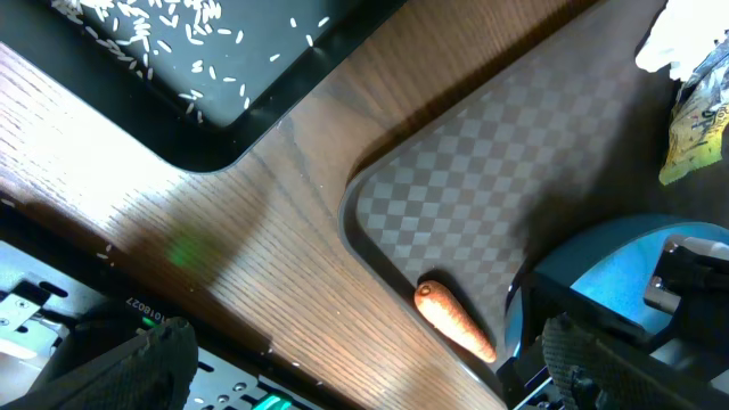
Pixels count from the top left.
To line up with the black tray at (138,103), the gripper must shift left.
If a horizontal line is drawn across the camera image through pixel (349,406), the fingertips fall above it.
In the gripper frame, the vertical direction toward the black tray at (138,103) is up.
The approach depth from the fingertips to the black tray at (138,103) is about 4.6 in.
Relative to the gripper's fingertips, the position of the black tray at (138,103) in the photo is higher.
